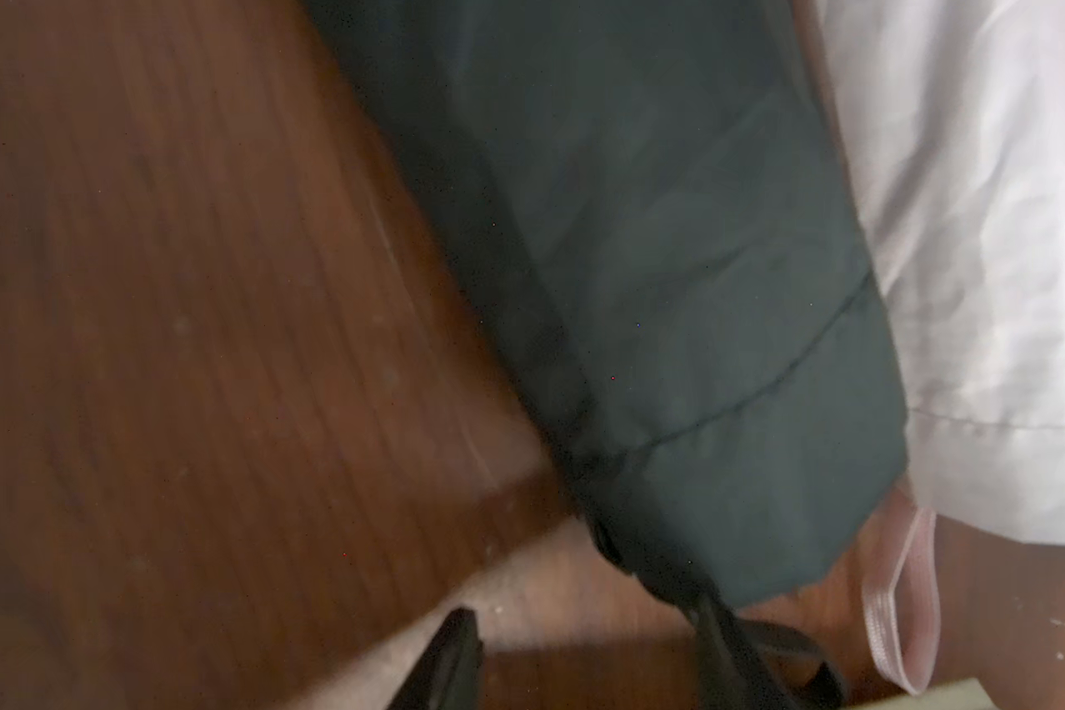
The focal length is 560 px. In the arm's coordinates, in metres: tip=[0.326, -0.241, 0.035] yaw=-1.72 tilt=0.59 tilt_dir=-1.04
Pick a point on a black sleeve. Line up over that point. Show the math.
Black sleeve: pixel (583, 182)
Where the gripper would land: (543, 559)
Offset right in the picture: about -0.009 m (measured parallel to the ground, though from here the point appears right of the landing spot)
Offset up in the picture: about 0.067 m
Picture right, in the arm's axes = (cos(yaw), sin(yaw)) = (cos(-1.72), sin(-1.72)) = (-0.149, -0.989)
Picture up, in the arm's axes = (-sin(yaw), cos(yaw)) = (0.989, -0.149)
Move = offset right * picture right + offset up * picture up = -0.009 * (-0.149, -0.989) + 0.067 * (0.989, -0.149) = (0.068, -0.001) m
Goal = tip + move = (0.326, -0.241) + (0.068, -0.001) = (0.394, -0.242) m
Length of the move = sqrt(0.068^2 + (-0.001)^2) = 0.068 m
Lined up to begin with (within 0.02 m)? 0.068 >= 0.02, so no
